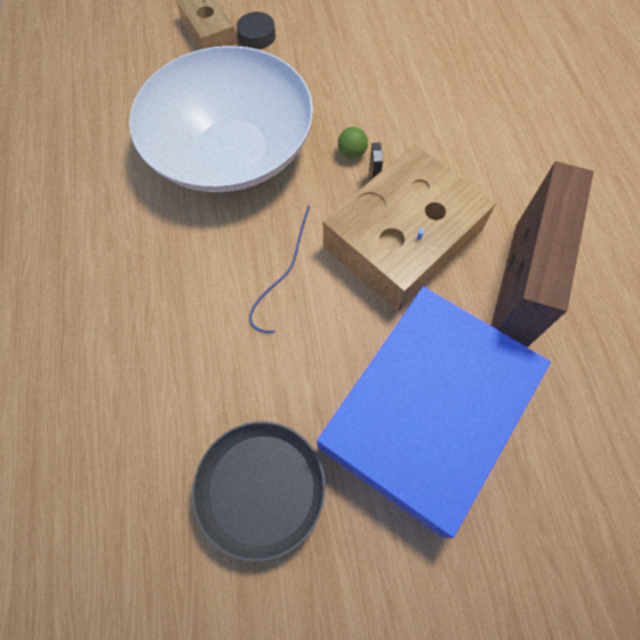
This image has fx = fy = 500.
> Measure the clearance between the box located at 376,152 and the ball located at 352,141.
2.0 cm.
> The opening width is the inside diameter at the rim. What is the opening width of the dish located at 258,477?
12.3 cm.
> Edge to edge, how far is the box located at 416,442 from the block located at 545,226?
0.7 cm.
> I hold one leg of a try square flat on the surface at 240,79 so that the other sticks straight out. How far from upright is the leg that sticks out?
42 deg.
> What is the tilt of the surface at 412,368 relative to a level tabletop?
0 deg.
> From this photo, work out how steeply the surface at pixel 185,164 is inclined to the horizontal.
30 deg.
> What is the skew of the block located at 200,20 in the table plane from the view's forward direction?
26 deg.
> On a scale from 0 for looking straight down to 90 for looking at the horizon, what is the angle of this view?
23 deg.
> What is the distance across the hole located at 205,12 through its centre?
2.5 cm.
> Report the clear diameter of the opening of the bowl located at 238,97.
22.0 cm.
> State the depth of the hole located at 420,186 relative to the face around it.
0.4 cm.
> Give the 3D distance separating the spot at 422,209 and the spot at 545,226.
13.6 cm.
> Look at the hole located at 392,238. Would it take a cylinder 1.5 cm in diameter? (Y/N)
Y.
